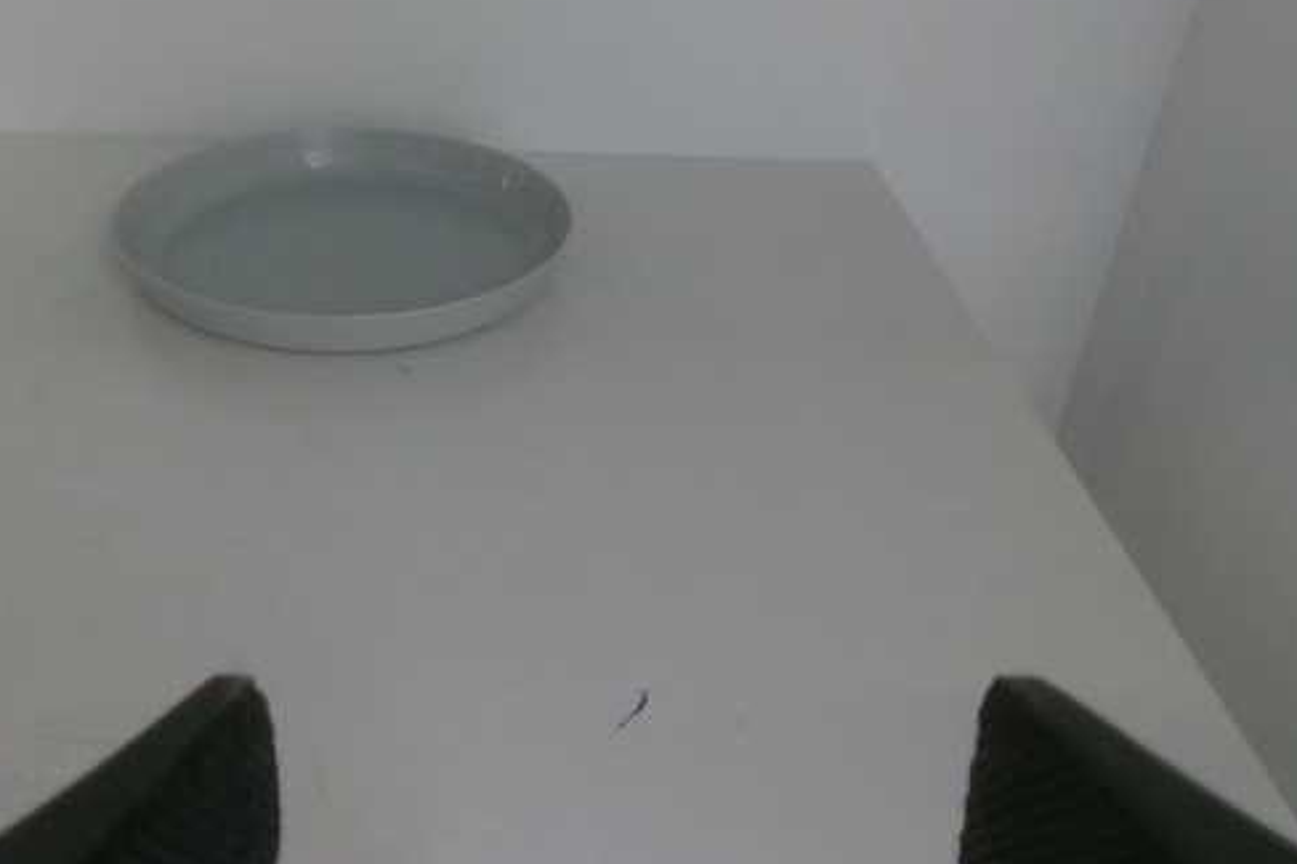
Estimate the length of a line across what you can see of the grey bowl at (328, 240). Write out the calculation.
True size ≈ 18.1 cm
Edges: (118, 241), (564, 241)
Apparent size = 564 - 118 = 446 px
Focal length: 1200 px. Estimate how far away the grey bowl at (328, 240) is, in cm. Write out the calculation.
Depth = focal length * true size / apparent size = 1200 * 18.1 / 446 = 48.7 cm
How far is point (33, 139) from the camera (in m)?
0.598
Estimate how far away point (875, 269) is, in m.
0.526
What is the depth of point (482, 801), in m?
0.285
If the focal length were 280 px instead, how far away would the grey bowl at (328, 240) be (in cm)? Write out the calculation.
Depth = focal length * true size / apparent size = 280 * 18.1 / 446 = 11.4 cm
